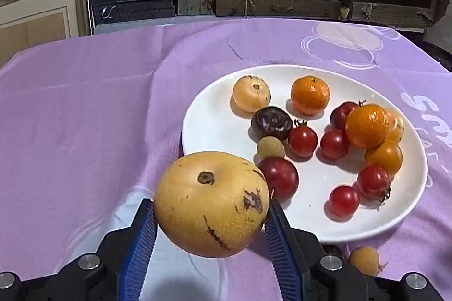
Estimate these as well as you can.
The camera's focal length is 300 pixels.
Should a rope on the small yellow fruit at (364, 259) be pulled leftwards to centre it in the frame?
Answer:
Yes
If you pan a magnifier upward starting at the photo's bottom edge, which of the small yellow fruit at (364, 259) or the dark fruit at (271, 122) does it pass over first?
Answer:
The small yellow fruit
An arm moving in from the image's left side grabs the first object it reaches horizontally. Which is it, the small yellow fruit at (364, 259) or the dark fruit at (271, 122)?
Answer:
The dark fruit
